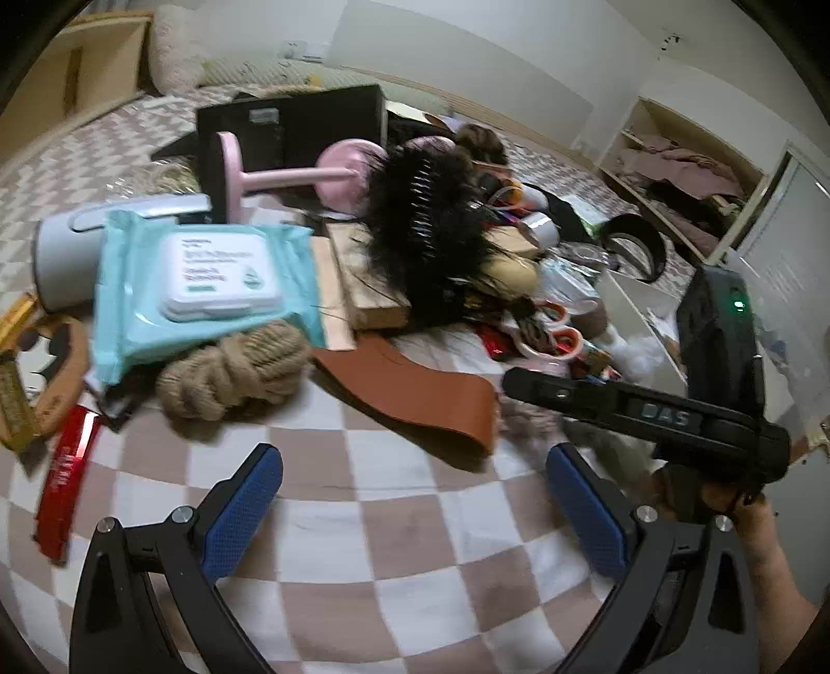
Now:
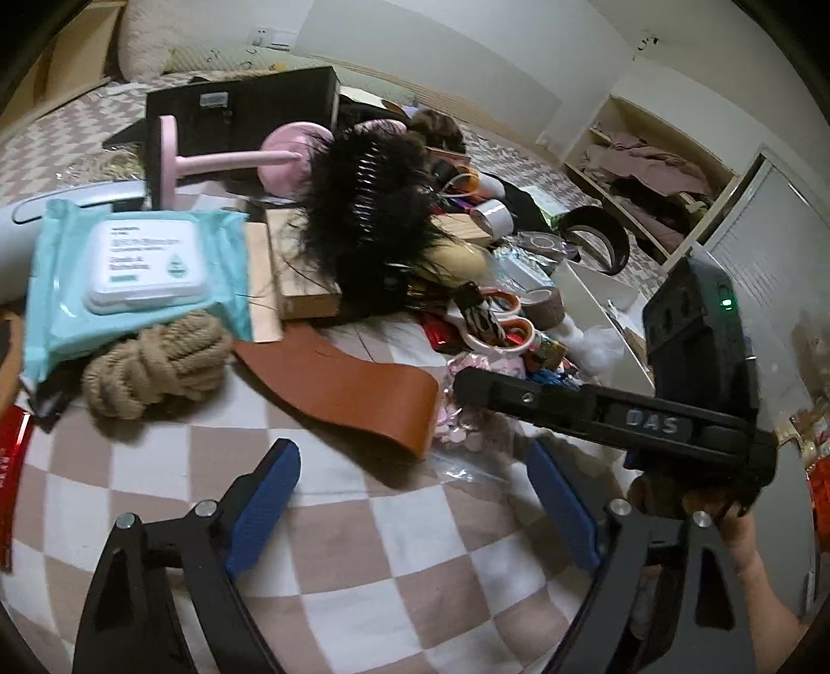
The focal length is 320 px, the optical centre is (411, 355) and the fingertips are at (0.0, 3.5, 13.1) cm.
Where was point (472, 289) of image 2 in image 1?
[526, 302]
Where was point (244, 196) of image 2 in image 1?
[301, 210]
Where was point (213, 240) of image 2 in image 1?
[282, 254]
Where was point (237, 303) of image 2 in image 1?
[310, 313]
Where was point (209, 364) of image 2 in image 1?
[291, 370]
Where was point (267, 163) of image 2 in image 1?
[325, 179]
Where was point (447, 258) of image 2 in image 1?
[502, 272]
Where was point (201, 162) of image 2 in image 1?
[263, 178]
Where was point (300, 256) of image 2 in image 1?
[369, 271]
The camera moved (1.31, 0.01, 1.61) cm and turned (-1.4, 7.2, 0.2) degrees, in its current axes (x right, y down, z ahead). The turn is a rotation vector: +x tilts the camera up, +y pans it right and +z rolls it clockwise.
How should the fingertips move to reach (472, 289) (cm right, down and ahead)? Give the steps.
In image 1: (526, 302)
Lens distortion: too large to triangulate
Estimated depth ≈ 19.6 cm
Right of the camera ≈ 3.9 cm
Down from the camera ≈ -4.2 cm
From the fingertips = (right, down, depth) − fingertips = (3.9, -4.2, 19.6) − (0.0, 3.5, 13.1) = (3.9, -7.7, 6.5) cm
Between the fingers? no
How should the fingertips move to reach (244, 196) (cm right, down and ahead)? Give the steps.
In image 1: (301, 210)
Lens distortion: too large to triangulate
Estimated depth ≈ 24.0 cm
Right of the camera ≈ -15.6 cm
Down from the camera ≈ -14.8 cm
From the fingertips = (right, down, depth) − fingertips = (-15.6, -14.8, 24.0) − (0.0, 3.5, 13.1) = (-15.6, -18.3, 10.9) cm
Between the fingers? no
